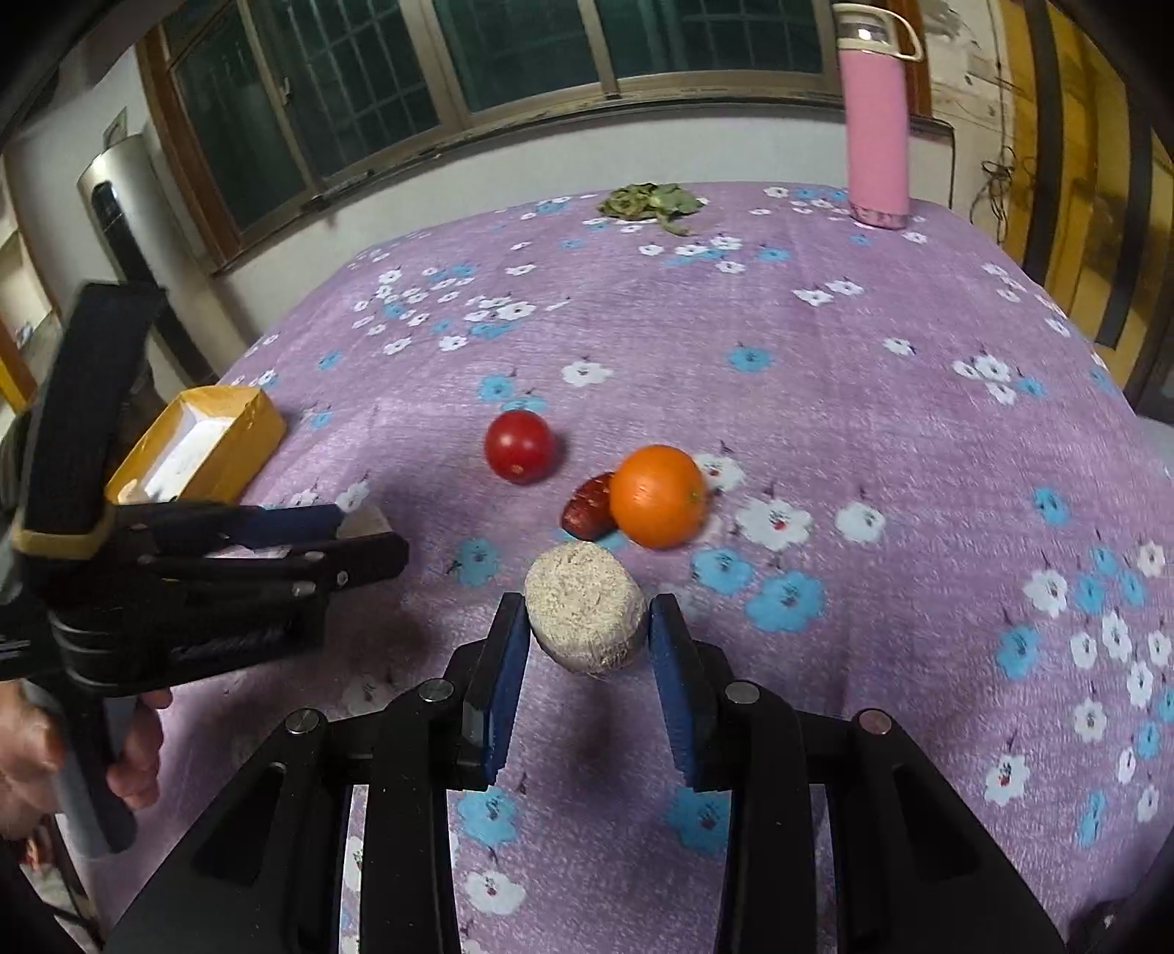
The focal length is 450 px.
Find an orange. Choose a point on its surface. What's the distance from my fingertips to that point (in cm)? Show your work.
Where the fingertips would meet: at (587, 613), depth ≈ 12.9 cm
Orange: at (658, 488), depth ≈ 14.1 cm
Forward = object depth - fingertip depth = 14.1 - 12.9 = 1.2 cm
Right of the fingertips ≈ 2.2 cm
Down from the fingertips ≈ -3.7 cm
Straight-line distance = √(forward² + right² + down²) = √(1.2² + 2.2² + (-3.7)²) = 4.5 cm
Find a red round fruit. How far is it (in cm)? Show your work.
Position in the image: (519, 442)
Edges: (520, 409), (520, 483)
Apparent span = 483 - 409 = 74 px
True span ≈ 3.0 cm
Depth = focal length · true span / apparent span = 450 · 3.0 / 74 = 18.2 cm
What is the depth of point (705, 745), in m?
0.064
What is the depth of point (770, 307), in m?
0.246
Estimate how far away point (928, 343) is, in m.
0.198
